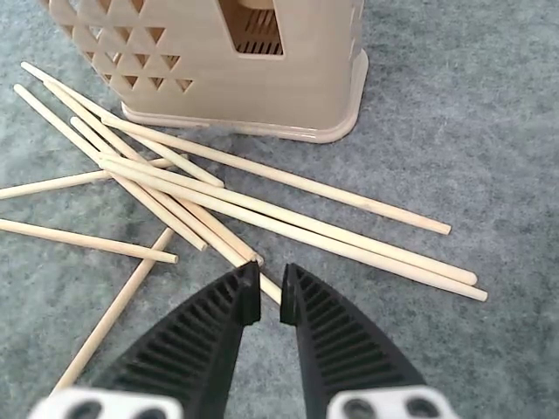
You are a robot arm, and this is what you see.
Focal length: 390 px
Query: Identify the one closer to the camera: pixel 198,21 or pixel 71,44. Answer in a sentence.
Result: Pixel 198,21 is closest.
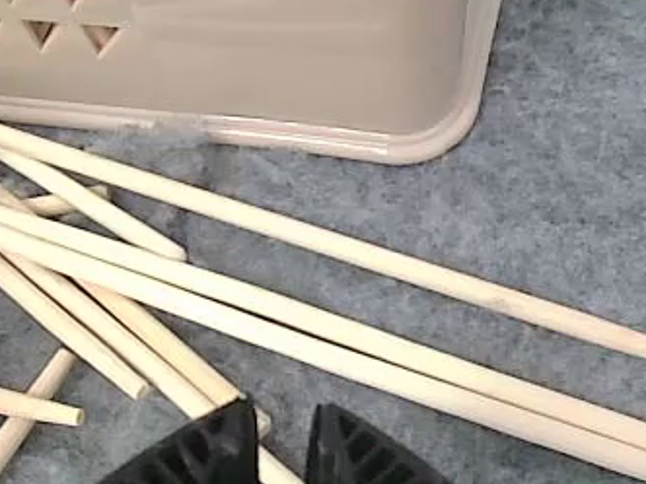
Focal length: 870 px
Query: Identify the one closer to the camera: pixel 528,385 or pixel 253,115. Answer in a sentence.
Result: Pixel 528,385 is closest.
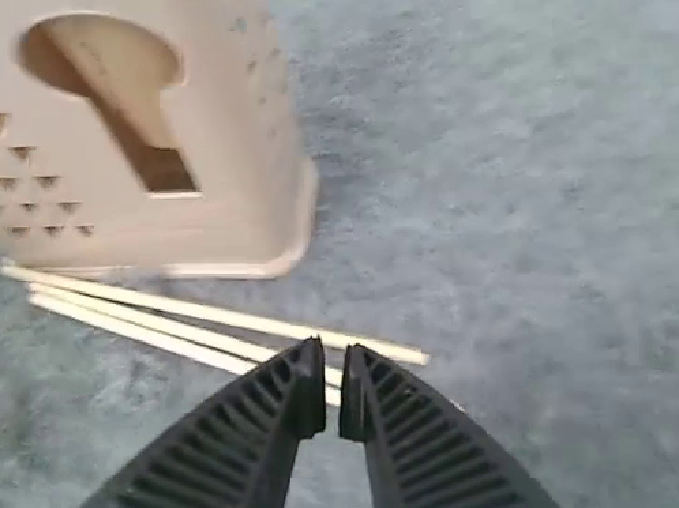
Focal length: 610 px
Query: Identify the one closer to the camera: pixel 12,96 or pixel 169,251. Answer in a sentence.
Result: Pixel 12,96 is closest.
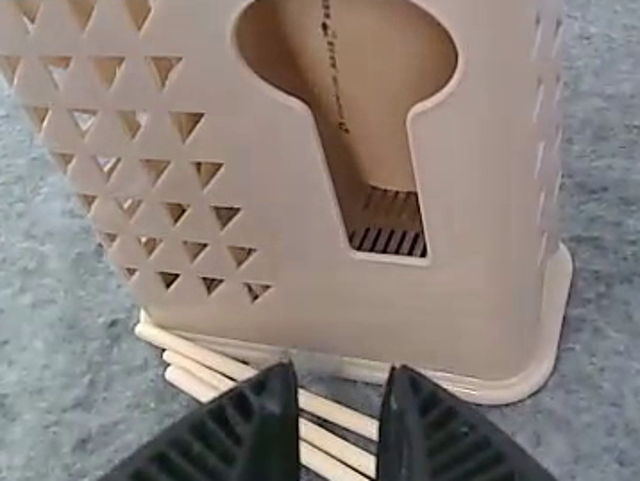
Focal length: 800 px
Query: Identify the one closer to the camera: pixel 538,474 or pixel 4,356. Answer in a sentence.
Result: Pixel 538,474 is closest.
